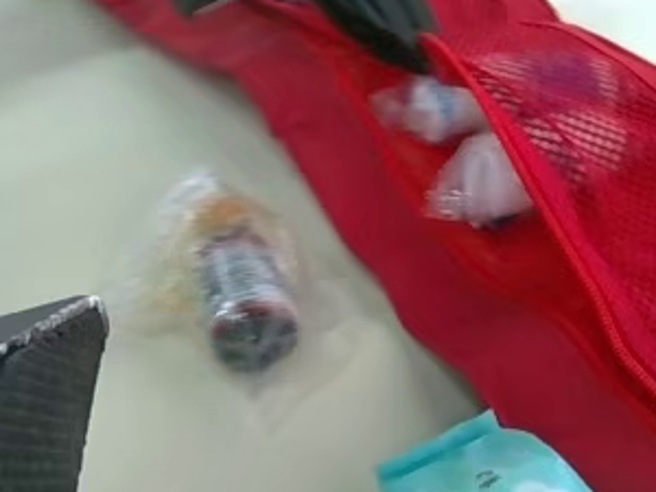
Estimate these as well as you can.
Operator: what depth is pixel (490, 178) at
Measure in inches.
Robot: About 12.0 inches.
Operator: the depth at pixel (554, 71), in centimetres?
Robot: About 33.7 centimetres.
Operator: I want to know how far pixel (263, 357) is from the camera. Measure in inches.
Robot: About 10.6 inches.
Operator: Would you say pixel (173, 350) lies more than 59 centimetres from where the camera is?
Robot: No.
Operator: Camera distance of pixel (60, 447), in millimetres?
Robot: About 84 millimetres.
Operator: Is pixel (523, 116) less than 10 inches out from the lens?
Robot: No.
